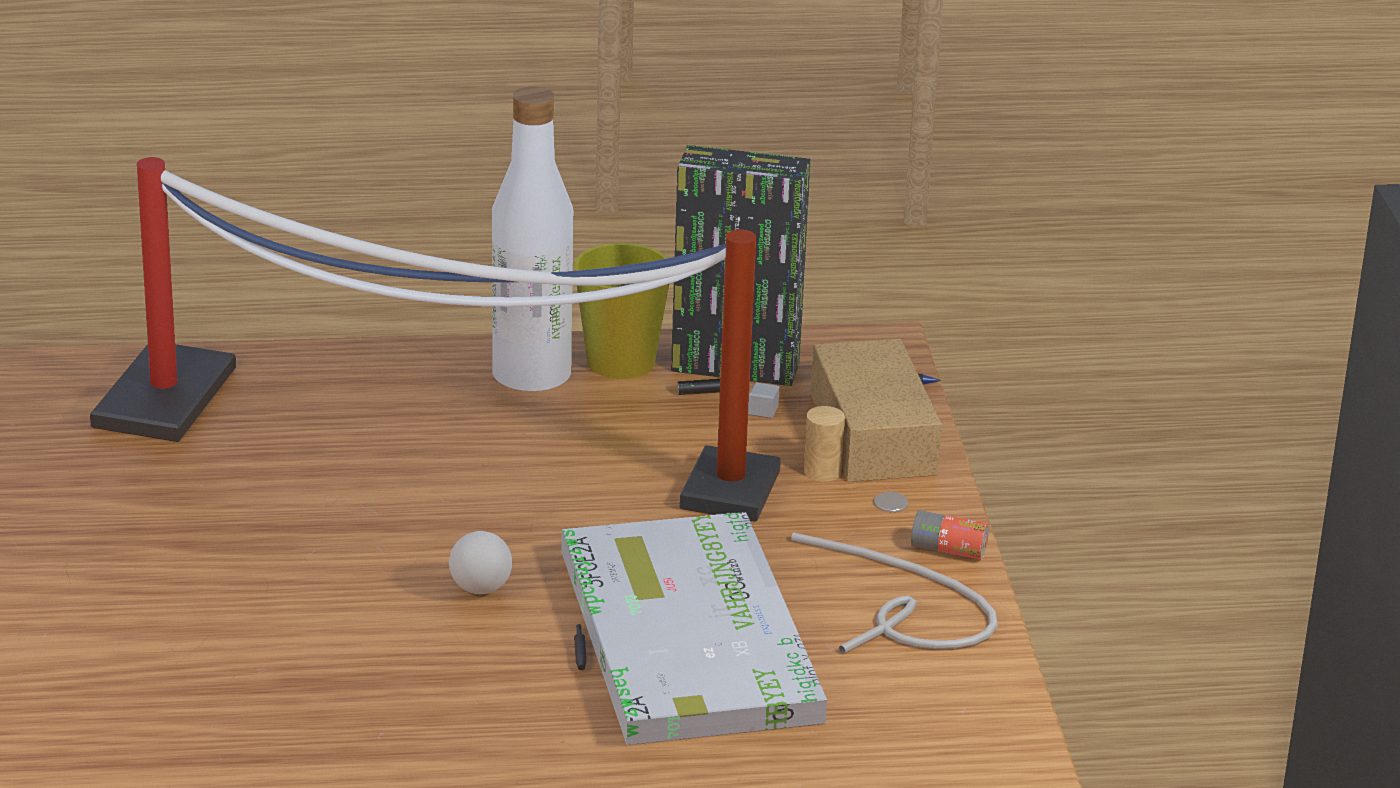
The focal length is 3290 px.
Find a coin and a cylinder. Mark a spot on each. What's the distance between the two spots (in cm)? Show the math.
Coin: pixel (890, 502), depth ≈ 235.5 cm
Cylinder: pixel (824, 443), depth ≈ 236.3 cm
Difference in the image plane ≈ 6.3 cm
Depth difference = 236.3 - 235.5 = 0.8 cm
Straight-line distance = √(difference in the image plane² + depth difference²) = √(6.3² + 0.8²) = 6.4 cm
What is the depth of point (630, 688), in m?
2.12
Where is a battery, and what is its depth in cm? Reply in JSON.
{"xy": [698, 386], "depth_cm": 247.5}
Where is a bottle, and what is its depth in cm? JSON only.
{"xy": [532, 246], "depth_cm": 241.5}
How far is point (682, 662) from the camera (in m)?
2.15
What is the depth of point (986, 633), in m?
2.21
